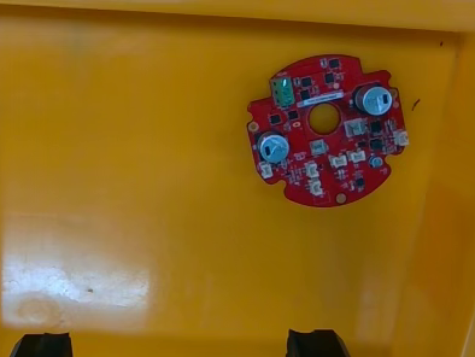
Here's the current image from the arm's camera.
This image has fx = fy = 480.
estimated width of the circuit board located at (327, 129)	0.09 meters.
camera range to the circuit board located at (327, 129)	0.28 meters.
